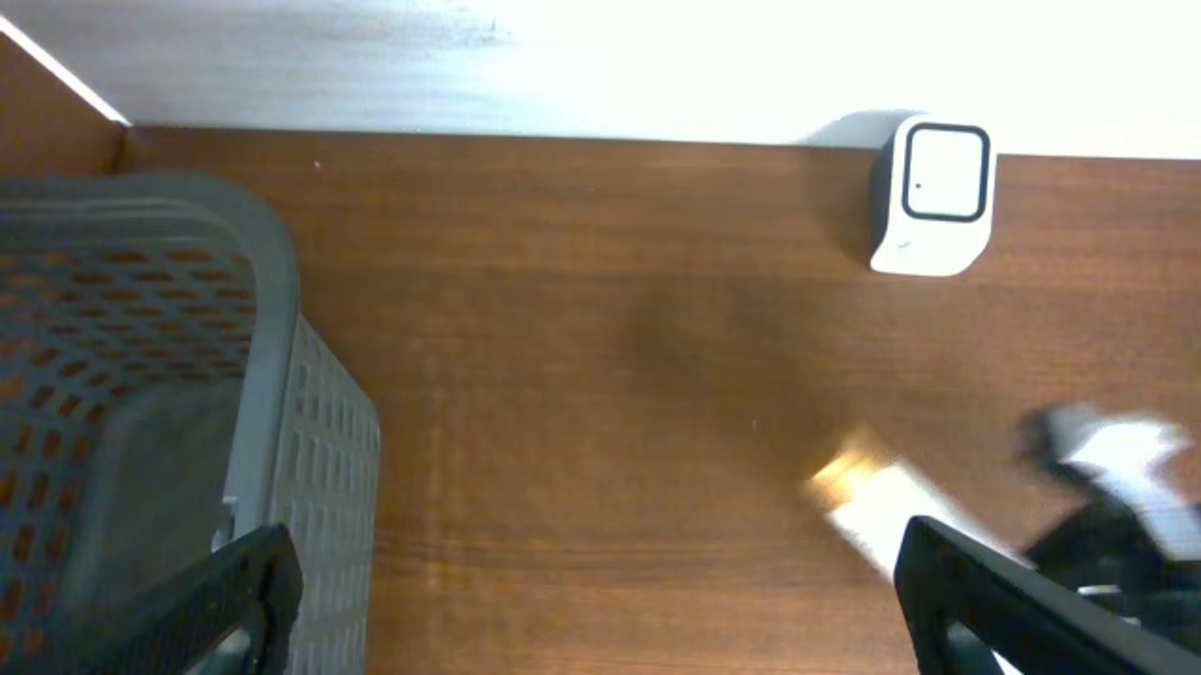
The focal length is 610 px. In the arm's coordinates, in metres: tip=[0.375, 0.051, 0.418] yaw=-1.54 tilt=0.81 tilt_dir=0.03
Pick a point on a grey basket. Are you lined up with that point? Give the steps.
Grey basket: at (152, 317)
Where the gripper would land if lowered vertically: (598, 561)
Error right in the picture: about -0.299 m
Error up in the picture: about 0.148 m
Picture right, in the arm's axes = (cos(yaw), sin(yaw)) = (cos(-1.54), sin(-1.54)) = (0.031, -1.000)
Picture up, in the arm's axes = (-sin(yaw), cos(yaw)) = (1.000, 0.031)
Move = error right * picture right + error up * picture up = -0.299 * (0.031, -1.000) + 0.148 * (1.000, 0.031) = (0.139, 0.304) m
New position = tip + move = (0.375, 0.051) + (0.139, 0.304) = (0.514, 0.355) m
Distance to move = sqrt(0.139^2 + 0.304^2) = 0.334 m
Lined up (within 0.02 m)? 0.334 >= 0.02, so no
